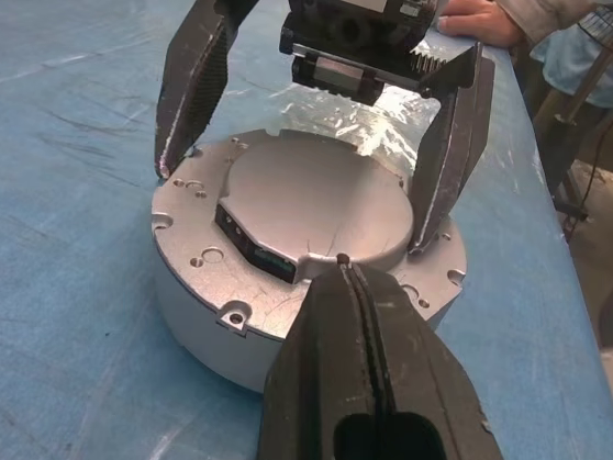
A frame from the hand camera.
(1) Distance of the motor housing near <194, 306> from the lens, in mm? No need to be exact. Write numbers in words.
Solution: ninety-eight millimetres
